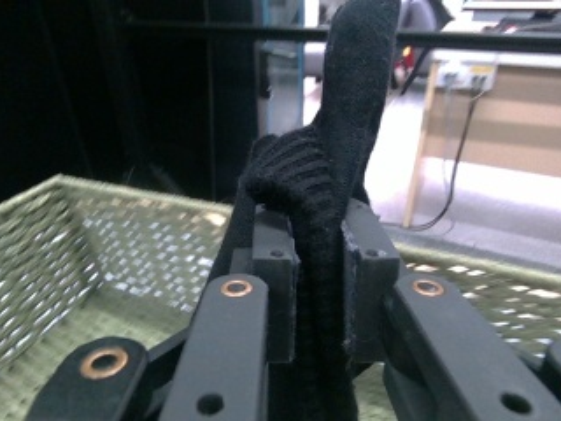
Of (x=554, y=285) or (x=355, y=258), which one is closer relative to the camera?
(x=355, y=258)

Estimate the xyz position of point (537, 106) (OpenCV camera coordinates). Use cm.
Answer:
(80.6, -32.8, 118.8)

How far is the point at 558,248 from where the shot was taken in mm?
1475

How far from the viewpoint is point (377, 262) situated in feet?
0.26

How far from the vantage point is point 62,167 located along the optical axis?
137.7 cm

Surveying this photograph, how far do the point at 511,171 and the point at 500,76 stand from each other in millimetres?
327

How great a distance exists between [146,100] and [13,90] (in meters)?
0.42

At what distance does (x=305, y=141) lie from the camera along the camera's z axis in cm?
10.3

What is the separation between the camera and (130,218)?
27.9 centimetres

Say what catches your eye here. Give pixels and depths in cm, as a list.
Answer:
- black sock (328, 211): 9.3 cm

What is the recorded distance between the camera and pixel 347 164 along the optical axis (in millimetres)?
96

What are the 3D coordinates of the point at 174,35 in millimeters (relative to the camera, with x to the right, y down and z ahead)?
(-338, -555, 1206)

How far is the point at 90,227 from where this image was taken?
0.993ft

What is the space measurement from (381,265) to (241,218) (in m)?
0.04

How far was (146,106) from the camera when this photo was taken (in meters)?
1.45

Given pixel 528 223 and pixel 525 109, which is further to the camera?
pixel 528 223

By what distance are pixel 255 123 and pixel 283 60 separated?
348mm
